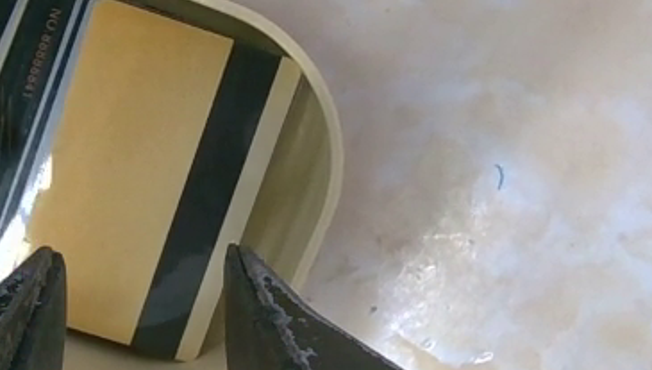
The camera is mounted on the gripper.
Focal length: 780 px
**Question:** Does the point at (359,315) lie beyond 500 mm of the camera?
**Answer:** no

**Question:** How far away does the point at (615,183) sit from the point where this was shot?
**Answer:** 220 mm

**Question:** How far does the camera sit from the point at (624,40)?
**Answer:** 215 mm

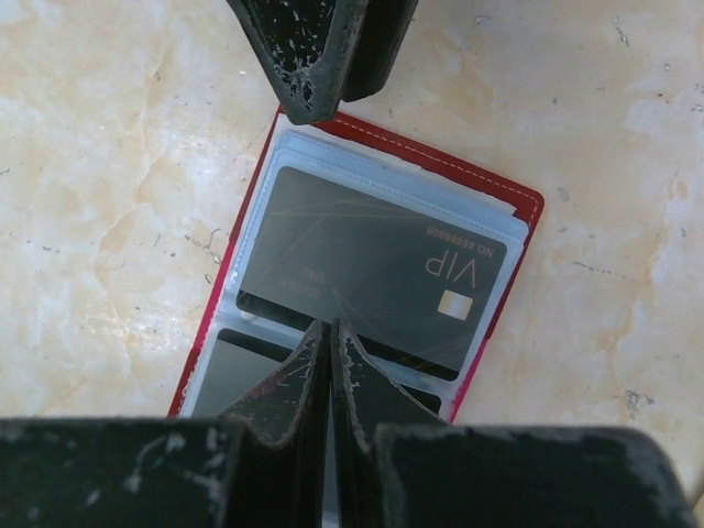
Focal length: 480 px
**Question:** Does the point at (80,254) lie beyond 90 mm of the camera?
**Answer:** yes

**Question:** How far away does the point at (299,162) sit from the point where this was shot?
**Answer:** 166 mm

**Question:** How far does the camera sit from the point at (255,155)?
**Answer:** 176 mm

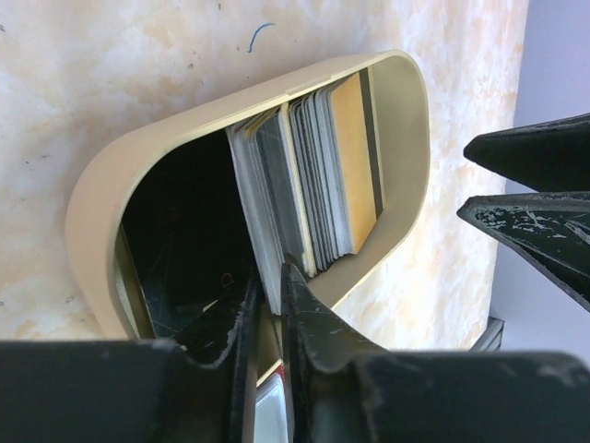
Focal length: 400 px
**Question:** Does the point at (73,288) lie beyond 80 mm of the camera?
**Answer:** yes

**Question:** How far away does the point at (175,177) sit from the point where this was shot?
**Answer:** 143 mm

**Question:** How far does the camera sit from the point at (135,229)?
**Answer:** 139 mm

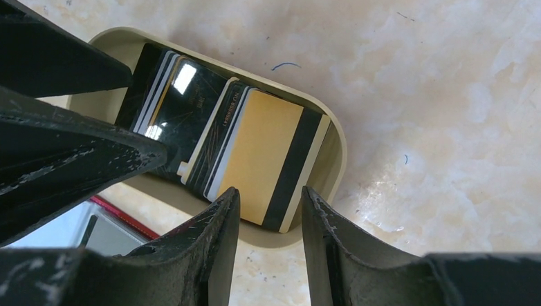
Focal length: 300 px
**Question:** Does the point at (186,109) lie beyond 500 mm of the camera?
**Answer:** no

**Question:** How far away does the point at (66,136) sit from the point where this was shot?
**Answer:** 114 mm

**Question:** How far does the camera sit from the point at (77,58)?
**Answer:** 175 mm

